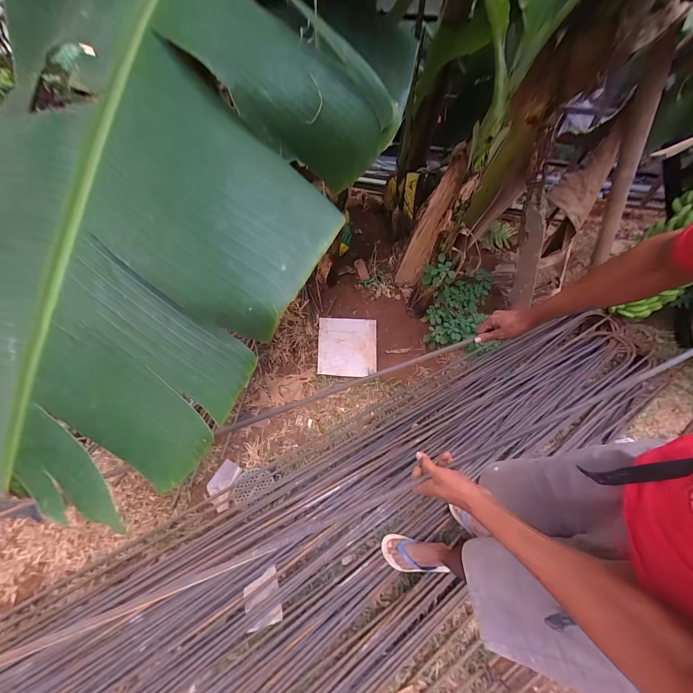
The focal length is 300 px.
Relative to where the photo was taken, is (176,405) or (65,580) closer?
(176,405)

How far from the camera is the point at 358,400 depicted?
1517mm

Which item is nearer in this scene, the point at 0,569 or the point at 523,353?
the point at 0,569

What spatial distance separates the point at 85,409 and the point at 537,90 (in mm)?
1491

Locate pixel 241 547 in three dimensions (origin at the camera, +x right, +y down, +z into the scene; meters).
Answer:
(-0.387, 0.737, 1.113)

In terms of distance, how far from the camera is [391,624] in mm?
1044

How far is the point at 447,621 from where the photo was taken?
3.508 feet

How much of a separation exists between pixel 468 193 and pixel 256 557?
61.75 inches

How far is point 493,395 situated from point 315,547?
1055mm

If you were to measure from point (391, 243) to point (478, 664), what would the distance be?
1868 millimetres

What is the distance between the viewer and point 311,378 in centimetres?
154.2

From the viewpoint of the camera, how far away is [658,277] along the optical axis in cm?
46.6

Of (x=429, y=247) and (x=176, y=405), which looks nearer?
(x=176, y=405)

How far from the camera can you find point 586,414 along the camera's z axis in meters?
1.536

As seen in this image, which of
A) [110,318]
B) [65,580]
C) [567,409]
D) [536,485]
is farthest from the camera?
[567,409]

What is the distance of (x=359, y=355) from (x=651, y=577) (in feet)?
4.147

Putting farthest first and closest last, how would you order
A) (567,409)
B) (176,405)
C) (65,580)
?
(567,409) > (65,580) > (176,405)

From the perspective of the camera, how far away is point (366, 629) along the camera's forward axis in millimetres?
1036

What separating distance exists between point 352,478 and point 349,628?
46.9cm

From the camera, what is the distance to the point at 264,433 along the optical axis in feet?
4.594

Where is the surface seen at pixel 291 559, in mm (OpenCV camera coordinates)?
(-203, 783, 1114)

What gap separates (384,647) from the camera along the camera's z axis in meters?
1.010

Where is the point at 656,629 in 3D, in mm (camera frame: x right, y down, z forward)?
(297, 271, 291)
